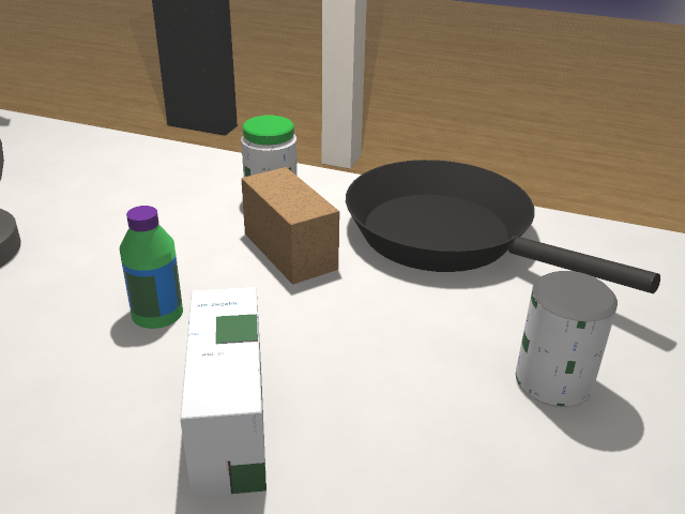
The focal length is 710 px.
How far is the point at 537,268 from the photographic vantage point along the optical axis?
86.7cm

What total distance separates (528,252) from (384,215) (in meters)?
0.21

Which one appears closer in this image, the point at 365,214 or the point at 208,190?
the point at 365,214

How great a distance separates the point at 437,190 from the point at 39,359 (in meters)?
0.56

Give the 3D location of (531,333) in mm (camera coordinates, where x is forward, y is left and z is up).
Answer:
(651, -172, -70)

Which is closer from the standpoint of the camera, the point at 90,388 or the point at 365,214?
the point at 90,388

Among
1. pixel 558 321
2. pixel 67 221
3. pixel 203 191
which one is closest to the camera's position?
pixel 558 321

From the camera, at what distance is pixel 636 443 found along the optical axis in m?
0.63

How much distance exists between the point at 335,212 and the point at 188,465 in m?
0.35

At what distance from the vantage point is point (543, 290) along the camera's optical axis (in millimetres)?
638

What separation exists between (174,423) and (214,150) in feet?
1.91

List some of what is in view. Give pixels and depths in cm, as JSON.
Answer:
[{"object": "bottle", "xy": [150, 270], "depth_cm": 71.6}, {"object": "box", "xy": [291, 224], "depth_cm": 78.4}, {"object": "pan", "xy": [461, 222], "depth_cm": 94.8}]

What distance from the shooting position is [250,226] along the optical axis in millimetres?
892

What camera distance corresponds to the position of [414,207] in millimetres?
979

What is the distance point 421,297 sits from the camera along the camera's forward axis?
2.665 feet

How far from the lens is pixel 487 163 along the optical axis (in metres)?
2.73

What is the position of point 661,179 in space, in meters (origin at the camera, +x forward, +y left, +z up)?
(2.640, -1.183, 0.287)

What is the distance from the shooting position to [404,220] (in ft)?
3.12
